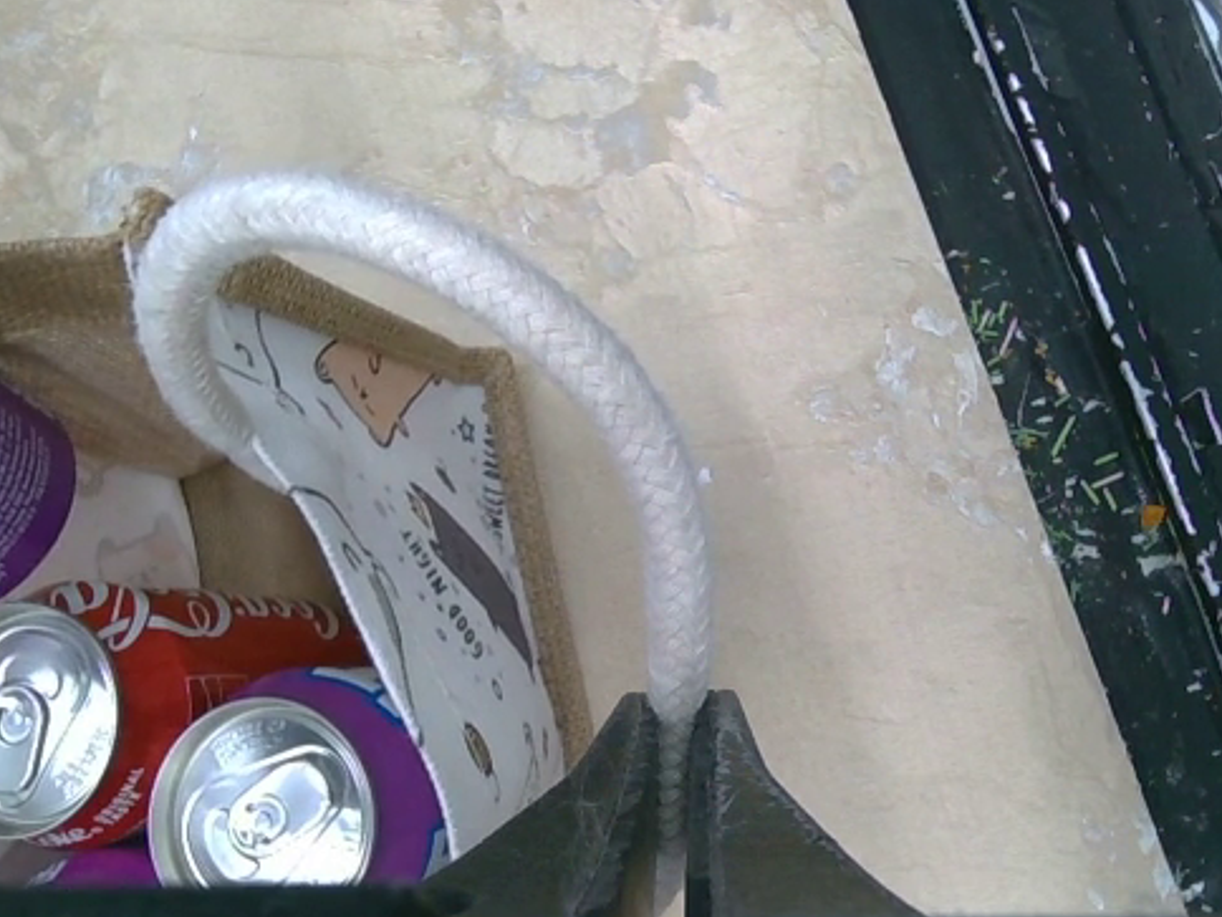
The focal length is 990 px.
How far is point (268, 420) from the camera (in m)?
0.19
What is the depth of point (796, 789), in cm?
31.0
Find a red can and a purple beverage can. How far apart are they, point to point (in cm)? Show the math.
Red can: at (54, 708), depth ~ 22.1 cm
Purple beverage can: at (301, 784), depth ~ 21.1 cm
Gap across the image ~ 6.3 cm
Depth gap = 22.1 - 21.1 = 1.0 cm
Total distance = sqrt(gap across the image**2 + depth gap**2) = sqrt(6.3**2 + 1.0**2) = 6.4 cm
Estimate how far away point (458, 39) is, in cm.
35.4
